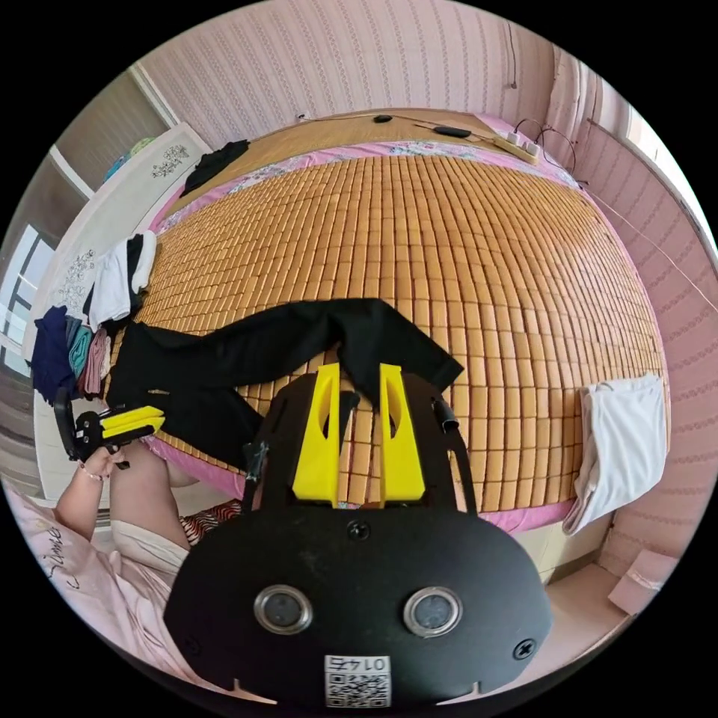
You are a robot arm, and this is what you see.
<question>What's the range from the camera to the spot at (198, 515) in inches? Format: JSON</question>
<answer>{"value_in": 12.7}</answer>
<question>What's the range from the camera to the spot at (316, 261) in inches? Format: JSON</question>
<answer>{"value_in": 12.8}</answer>
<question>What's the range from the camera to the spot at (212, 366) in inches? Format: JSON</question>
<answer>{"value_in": 11.8}</answer>
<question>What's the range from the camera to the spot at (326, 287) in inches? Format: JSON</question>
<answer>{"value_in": 11.9}</answer>
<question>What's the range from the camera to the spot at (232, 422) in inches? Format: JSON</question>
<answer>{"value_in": 10.5}</answer>
